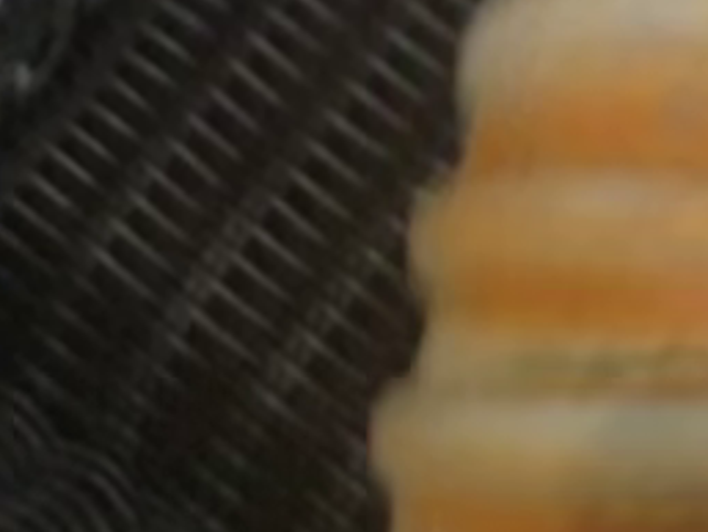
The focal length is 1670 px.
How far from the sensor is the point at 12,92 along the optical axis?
327mm

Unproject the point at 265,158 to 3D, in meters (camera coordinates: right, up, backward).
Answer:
(-0.017, 0.020, -0.316)

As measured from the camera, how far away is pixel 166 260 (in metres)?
0.316

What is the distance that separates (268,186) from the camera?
12.40 inches

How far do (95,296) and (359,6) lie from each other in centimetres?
7.4

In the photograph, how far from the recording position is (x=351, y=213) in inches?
12.23

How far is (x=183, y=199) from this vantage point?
31.8 centimetres

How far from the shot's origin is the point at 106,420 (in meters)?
0.311

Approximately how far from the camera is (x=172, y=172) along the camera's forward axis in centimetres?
31.9

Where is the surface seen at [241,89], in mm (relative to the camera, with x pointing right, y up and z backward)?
(-21, 34, -320)

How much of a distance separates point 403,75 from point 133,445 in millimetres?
85

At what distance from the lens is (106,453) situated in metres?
0.310

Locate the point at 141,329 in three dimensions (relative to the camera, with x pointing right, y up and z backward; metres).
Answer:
(-0.040, -0.012, -0.314)

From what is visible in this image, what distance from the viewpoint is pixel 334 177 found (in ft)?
1.026
